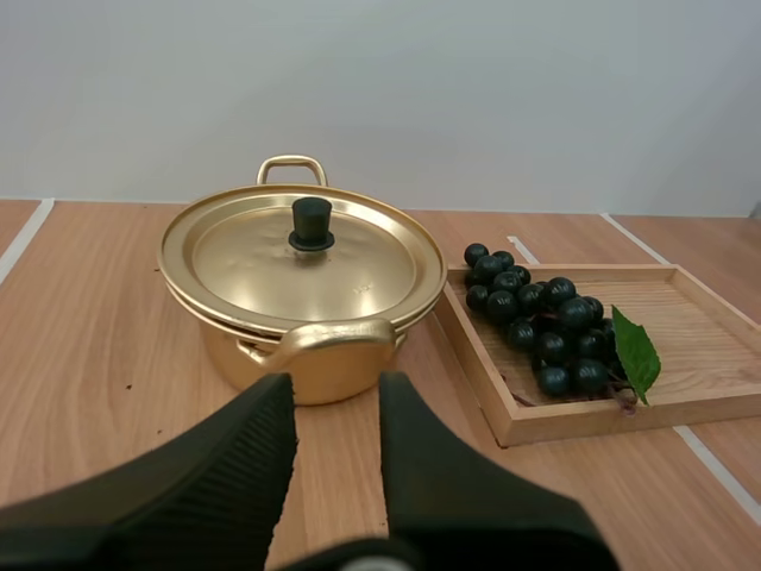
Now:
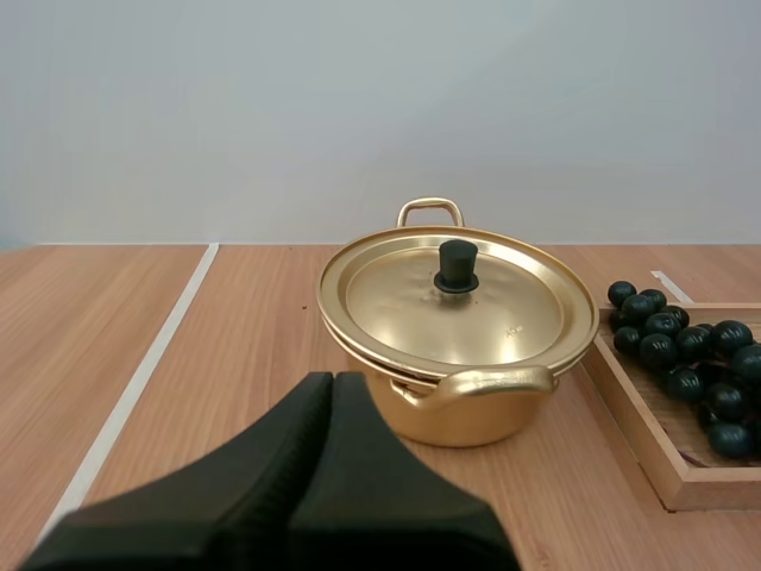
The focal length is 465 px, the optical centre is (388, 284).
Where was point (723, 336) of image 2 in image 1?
[553, 290]
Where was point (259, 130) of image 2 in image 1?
[98, 69]
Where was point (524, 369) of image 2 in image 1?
[365, 322]
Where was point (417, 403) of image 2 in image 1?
[263, 361]
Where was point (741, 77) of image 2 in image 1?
[582, 61]
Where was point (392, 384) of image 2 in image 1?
[239, 344]
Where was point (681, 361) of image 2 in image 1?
[521, 314]
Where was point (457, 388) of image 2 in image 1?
[297, 342]
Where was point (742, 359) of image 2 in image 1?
[566, 311]
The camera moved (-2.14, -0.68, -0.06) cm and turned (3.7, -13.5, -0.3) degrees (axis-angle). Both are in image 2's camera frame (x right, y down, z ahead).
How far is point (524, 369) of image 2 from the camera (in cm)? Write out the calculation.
Match in image 1: (365, 322)
Lens distortion: small
Without the rotation = (365, 322) rotated by (-3.7, 13.5, 0.3) degrees = (476, 354)
Shift in x = 476 − 524 = -48 px
Pixels from centre = 476 − 388 = 88 px
Depth = (focal length × move right − pixels from centre × move ahead) ÷ shift = (465 × (-2.14) − 88 × (-0.06)) ÷ (-48) = (-995.1 − (-5.28)) ÷ (-48) = -989.82 ÷ (-48) = 20.6 cm
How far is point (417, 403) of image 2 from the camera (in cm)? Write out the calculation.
Match in image 1: (263, 361)
Lens distortion: small
Without the rotation = (263, 361) rotated by (-3.7, 13.5, 0.3) degrees = (374, 389)
Shift in x = 374 − 417 = -43 px
Pixels from centre = 374 − 388 = -14 px
Depth = (focal length × move right − pixels from centre × move ahead) ÷ shift = (465 × (-2.14) − (-14) × (-0.06)) ÷ (-43) = (-995.1 − 0.84) ÷ (-43) = -995.94 ÷ (-43) = 23.2 cm
